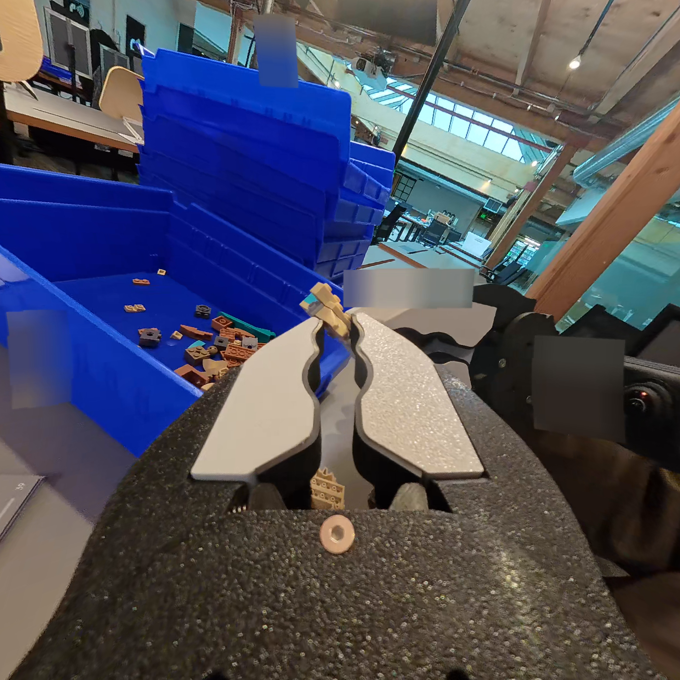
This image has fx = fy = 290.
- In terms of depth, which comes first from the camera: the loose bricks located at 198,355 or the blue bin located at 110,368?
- The blue bin
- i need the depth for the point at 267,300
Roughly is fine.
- 34 centimetres
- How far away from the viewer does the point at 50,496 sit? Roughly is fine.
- 16 centimetres
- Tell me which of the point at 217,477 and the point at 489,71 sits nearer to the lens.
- The point at 217,477
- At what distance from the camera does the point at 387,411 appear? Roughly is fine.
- 8 centimetres
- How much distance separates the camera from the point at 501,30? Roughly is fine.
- 375 centimetres
